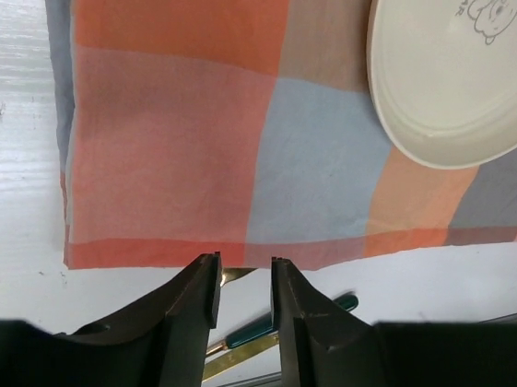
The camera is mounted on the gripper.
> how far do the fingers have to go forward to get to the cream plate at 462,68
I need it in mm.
145 mm
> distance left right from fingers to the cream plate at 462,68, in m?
0.137 m right
